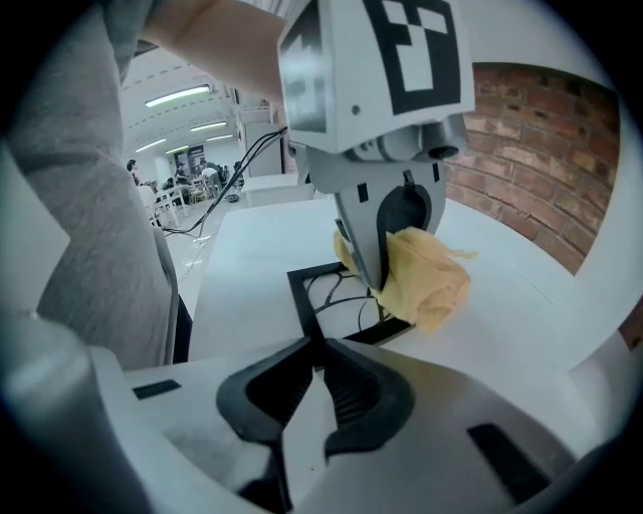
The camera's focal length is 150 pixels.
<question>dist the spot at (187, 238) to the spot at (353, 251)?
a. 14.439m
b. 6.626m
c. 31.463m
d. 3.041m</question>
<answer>d.</answer>
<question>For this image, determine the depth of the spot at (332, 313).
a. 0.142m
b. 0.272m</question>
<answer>a.</answer>
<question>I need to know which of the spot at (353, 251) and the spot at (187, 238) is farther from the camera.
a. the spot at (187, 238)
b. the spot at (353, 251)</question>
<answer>a.</answer>
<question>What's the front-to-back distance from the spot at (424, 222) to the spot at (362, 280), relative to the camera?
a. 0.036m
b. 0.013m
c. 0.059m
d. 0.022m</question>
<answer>c.</answer>
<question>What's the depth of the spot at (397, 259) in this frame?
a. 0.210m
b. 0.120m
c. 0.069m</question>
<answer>b.</answer>
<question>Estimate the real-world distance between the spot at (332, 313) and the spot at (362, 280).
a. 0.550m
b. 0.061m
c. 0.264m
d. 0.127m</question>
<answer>b.</answer>
